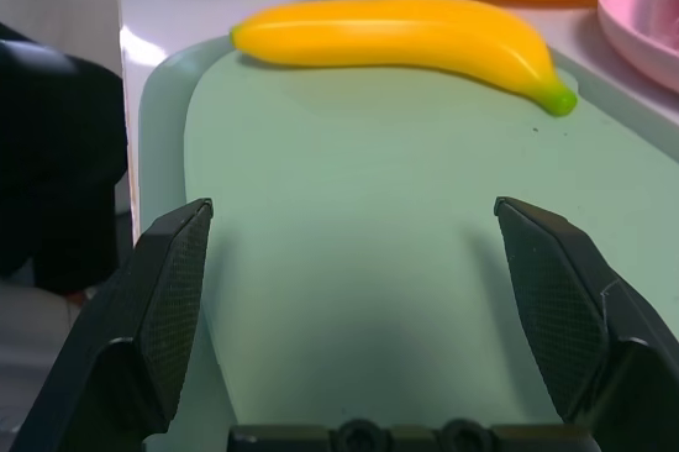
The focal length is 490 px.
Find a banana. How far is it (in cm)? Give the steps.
Position in the image: (464, 37)
Edge pixels: (262, 11), (552, 65)
Size in the image = sqrt((552 - 262)^2 + (65 - 11)^2) = 295 px
Actual size: about 14.5 cm
Distance from the camera = focal length * actual size / size in the image = 490 * 14.5 / 295 = 24.1 cm
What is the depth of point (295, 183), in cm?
19.2
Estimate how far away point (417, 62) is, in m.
0.250
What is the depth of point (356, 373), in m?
0.127
